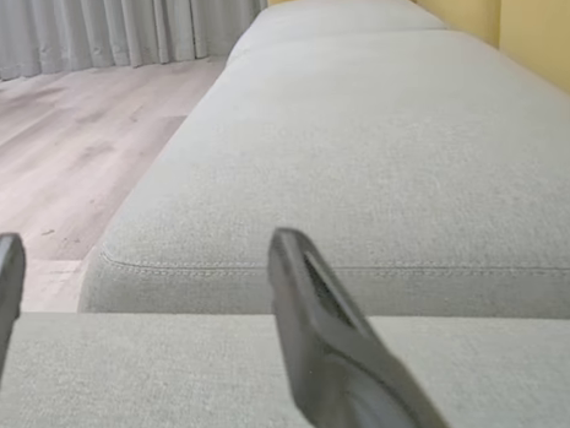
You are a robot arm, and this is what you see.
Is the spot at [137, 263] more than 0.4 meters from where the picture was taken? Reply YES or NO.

YES

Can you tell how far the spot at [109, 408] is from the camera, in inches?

Approximately 11.0 inches

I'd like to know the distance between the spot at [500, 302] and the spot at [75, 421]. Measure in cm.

Approximately 33.5 centimeters

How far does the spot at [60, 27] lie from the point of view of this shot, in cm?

Approximately 348.3 centimeters

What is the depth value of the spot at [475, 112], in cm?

Approximately 76.2 centimeters

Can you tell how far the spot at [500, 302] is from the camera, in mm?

Approximately 491 millimeters

